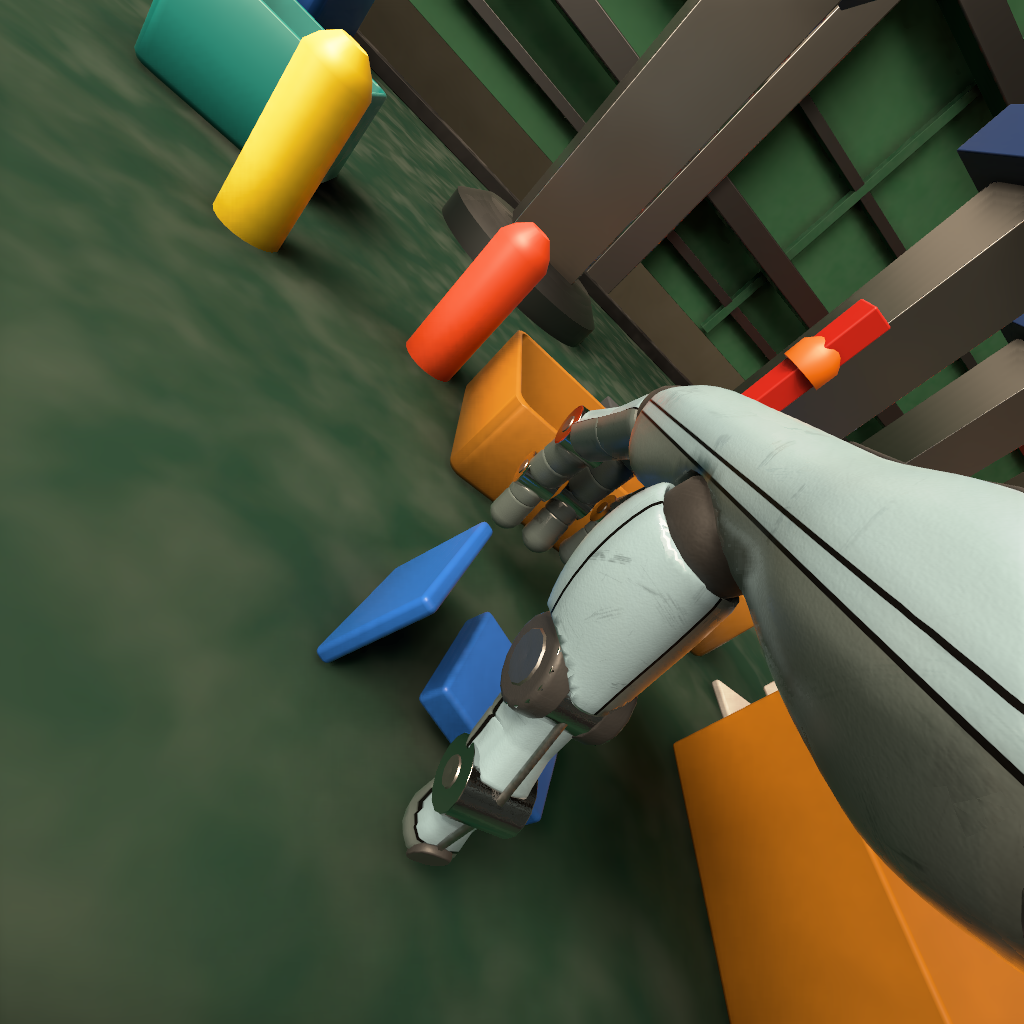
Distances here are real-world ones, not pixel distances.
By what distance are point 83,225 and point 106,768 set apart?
0.203 metres

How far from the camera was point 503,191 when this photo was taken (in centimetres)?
107.0

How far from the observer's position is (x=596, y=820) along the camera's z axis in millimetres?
211

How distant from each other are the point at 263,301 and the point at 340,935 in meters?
0.255

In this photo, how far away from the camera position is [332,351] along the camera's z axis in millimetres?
286

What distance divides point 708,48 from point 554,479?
0.585m

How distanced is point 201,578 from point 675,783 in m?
0.224

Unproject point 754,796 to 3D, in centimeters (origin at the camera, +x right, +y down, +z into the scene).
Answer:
(10.2, 11.9, 23.6)

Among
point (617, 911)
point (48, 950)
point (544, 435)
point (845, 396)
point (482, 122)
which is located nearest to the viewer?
point (48, 950)

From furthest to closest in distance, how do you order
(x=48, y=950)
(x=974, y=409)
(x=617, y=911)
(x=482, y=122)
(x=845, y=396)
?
(x=482, y=122) > (x=974, y=409) > (x=845, y=396) > (x=617, y=911) > (x=48, y=950)

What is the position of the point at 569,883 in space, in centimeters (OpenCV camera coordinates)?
(1.9, 12.1, 18.4)

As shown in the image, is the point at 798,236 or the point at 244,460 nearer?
the point at 244,460

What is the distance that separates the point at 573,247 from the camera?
2.183 feet

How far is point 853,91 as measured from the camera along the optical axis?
5.047 ft

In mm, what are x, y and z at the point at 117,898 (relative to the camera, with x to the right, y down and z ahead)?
(-74, 72, 105)

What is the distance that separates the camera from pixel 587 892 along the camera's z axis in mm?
187

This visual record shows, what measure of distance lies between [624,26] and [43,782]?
6.332 feet

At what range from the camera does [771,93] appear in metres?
1.432

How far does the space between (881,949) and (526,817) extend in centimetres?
13.9

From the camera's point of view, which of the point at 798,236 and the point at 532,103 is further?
the point at 798,236

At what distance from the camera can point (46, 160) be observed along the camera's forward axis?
0.220 metres

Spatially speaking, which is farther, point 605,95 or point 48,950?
point 605,95

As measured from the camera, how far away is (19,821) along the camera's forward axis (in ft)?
0.336
